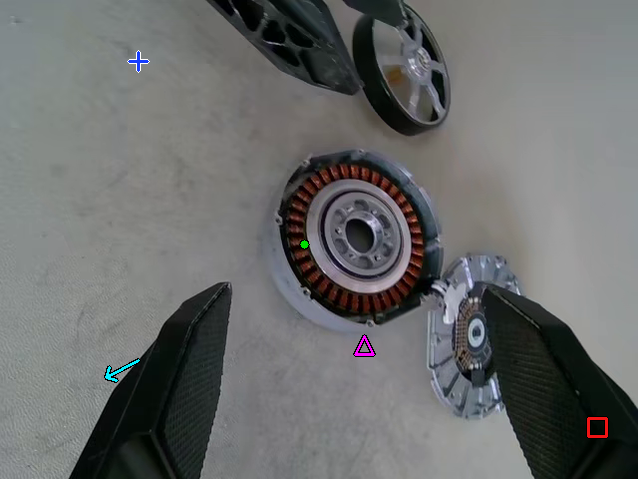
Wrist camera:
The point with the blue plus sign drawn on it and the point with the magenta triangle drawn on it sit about 17.9 centimetres from each other.
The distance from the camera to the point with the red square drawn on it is 6.1 centimetres.
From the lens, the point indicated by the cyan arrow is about 15.0 centimetres away.
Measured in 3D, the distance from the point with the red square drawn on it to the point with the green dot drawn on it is 13.0 centimetres.
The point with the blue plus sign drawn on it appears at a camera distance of 18.7 centimetres.
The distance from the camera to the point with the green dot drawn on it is 17.8 centimetres.
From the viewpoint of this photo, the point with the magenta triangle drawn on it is 19.9 centimetres away.
